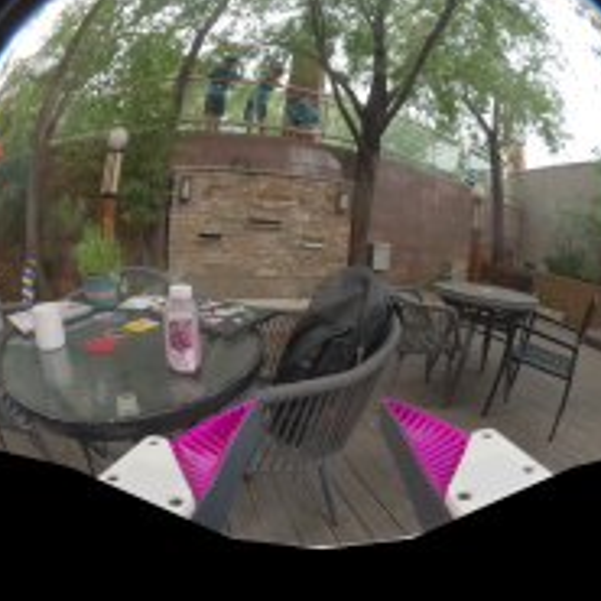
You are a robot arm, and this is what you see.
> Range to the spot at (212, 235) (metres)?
3.36
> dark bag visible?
yes
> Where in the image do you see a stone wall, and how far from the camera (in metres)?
(268, 222), 3.57 meters
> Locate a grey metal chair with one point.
(342, 384)
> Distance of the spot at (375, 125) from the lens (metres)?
3.39
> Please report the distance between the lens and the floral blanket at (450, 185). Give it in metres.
no floral blanket visible
